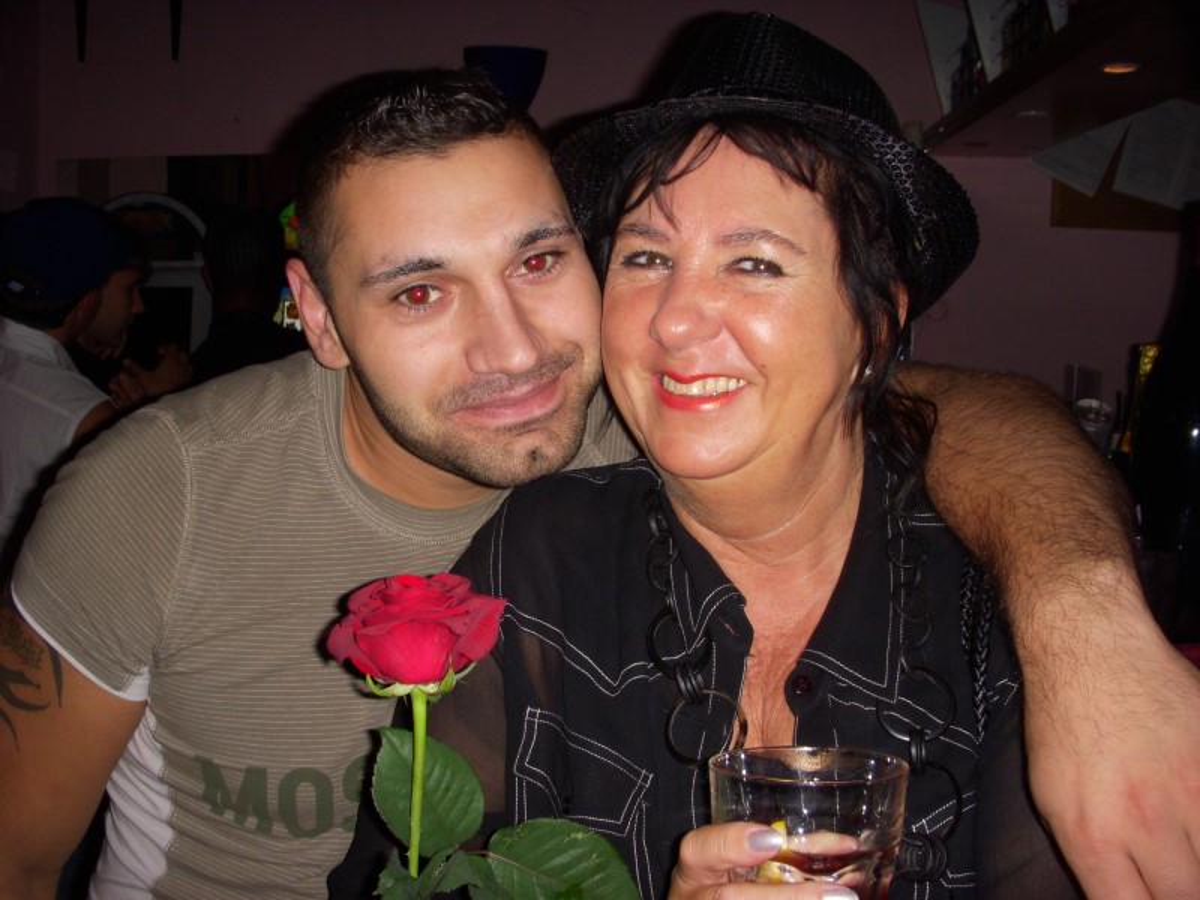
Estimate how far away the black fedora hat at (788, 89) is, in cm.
78.1
